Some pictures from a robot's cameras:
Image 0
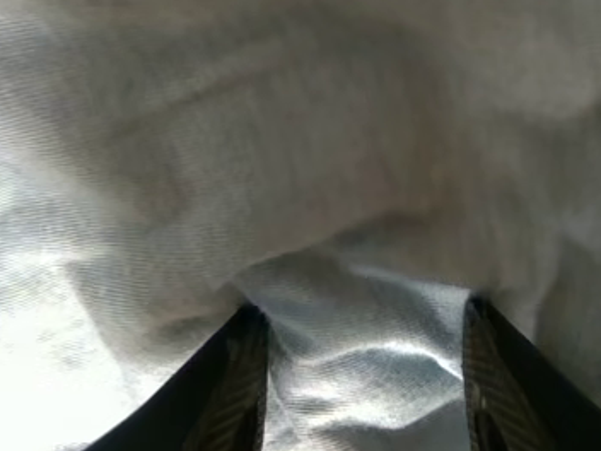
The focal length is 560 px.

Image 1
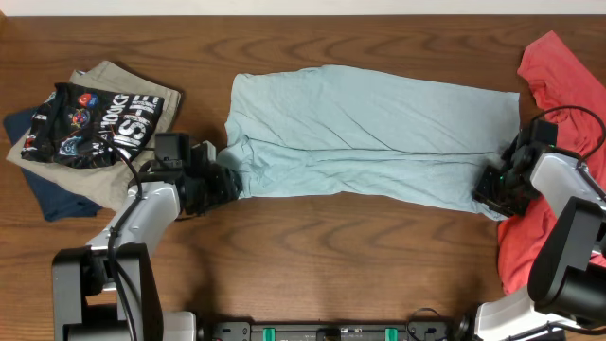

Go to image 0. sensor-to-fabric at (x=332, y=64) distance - 7 cm
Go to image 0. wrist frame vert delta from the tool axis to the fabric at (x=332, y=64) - up 5 cm
